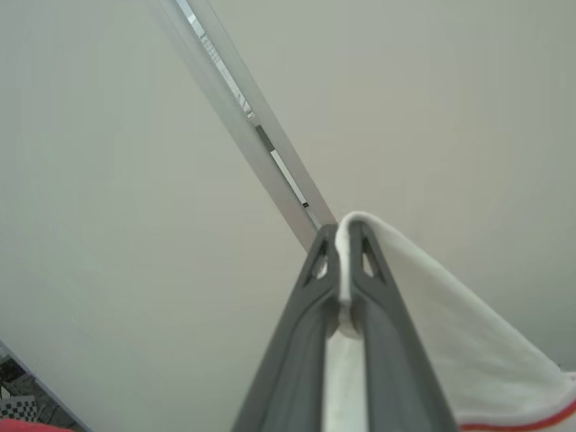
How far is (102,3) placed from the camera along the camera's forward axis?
1.909ft

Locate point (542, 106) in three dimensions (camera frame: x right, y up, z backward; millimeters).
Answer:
(345, 148, -429)

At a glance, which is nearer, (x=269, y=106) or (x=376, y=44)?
(x=376, y=44)

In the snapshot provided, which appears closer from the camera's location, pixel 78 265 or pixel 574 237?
pixel 574 237

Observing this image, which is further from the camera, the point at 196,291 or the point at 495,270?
the point at 196,291

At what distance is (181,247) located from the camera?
73.2cm

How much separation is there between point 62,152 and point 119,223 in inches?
6.78

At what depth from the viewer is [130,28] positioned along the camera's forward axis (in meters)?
0.58

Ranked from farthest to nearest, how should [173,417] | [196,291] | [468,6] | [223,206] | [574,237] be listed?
[173,417], [196,291], [223,206], [574,237], [468,6]

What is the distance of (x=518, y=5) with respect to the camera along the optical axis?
399mm

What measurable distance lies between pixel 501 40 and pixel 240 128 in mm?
406

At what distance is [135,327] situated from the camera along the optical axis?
2.844 feet

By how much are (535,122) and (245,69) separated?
433mm

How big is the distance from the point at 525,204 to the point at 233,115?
480 mm

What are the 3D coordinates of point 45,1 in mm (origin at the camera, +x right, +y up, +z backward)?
(-407, 360, -613)

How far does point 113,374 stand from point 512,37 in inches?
44.19

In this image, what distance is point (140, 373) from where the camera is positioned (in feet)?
3.06

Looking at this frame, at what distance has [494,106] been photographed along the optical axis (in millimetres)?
449

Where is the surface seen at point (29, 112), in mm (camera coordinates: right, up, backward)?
(-489, 198, -711)

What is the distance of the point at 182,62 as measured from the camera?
1.896 ft

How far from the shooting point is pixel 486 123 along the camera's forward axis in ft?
1.51

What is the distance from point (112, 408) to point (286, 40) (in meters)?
1.06

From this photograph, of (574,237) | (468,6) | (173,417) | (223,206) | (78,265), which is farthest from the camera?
(173,417)
